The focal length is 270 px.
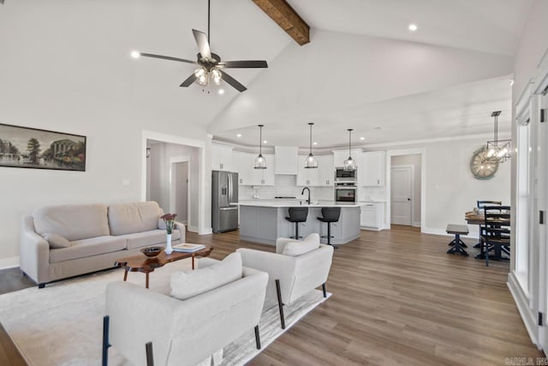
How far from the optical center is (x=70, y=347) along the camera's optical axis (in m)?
2.09

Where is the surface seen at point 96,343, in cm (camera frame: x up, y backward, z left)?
(-127, -214, 141)

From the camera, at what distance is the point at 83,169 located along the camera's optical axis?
4.77 m

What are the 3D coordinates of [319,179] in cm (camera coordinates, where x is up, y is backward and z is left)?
(12, -936, -159)

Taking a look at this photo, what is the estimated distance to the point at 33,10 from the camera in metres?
3.49

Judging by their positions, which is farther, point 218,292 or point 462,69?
point 462,69

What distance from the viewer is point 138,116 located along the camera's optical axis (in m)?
5.57

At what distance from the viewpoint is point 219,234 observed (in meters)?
7.13

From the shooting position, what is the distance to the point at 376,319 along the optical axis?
256cm

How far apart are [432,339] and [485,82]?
3222 mm

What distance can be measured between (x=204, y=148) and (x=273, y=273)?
5129 mm

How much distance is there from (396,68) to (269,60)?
255 cm

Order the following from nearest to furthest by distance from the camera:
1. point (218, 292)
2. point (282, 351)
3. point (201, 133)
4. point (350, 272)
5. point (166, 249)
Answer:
1. point (218, 292)
2. point (282, 351)
3. point (166, 249)
4. point (350, 272)
5. point (201, 133)

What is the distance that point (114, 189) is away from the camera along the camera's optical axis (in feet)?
17.1

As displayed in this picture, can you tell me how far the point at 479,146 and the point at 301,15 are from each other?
5571 millimetres

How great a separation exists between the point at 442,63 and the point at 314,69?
2.06m

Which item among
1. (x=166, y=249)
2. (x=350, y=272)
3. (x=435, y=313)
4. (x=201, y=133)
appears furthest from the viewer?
(x=201, y=133)

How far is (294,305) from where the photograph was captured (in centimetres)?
284

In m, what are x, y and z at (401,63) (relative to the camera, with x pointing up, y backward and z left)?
(1.79, -4.05, -1.90)

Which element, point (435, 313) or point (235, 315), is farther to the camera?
point (435, 313)

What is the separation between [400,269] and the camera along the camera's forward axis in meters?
4.11

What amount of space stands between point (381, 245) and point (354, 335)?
3.90 metres

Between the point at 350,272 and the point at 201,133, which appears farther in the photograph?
the point at 201,133
